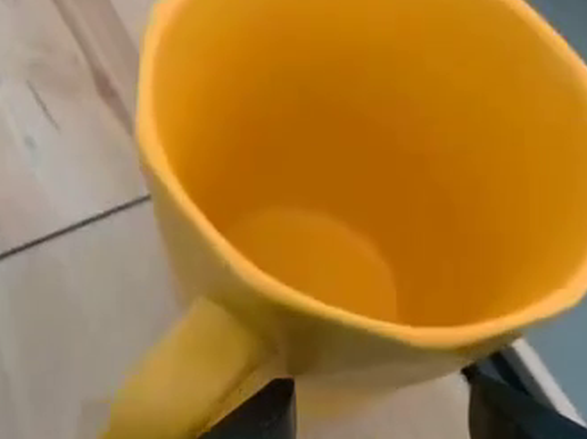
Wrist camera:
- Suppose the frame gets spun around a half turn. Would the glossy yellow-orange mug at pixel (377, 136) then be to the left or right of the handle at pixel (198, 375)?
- left
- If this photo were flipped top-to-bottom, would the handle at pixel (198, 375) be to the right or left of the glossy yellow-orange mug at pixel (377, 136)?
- left
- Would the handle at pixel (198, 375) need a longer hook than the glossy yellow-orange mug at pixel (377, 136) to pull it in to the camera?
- no
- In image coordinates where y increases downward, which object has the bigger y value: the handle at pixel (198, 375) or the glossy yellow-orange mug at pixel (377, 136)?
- the handle
